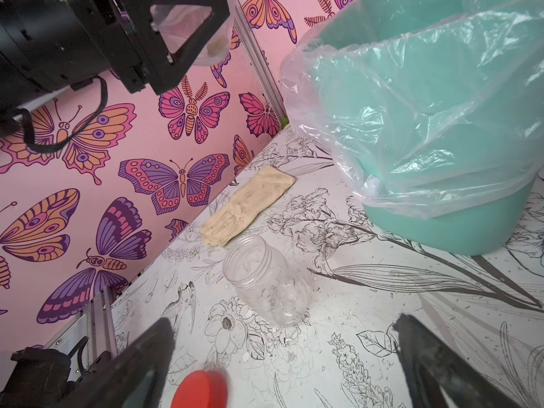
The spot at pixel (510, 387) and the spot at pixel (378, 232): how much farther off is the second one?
16 cm behind.
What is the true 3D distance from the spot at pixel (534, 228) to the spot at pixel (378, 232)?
Roughly 18 cm in a straight line.
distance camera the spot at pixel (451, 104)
About 14 cm.
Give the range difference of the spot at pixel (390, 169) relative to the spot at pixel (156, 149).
Just about -43 cm.
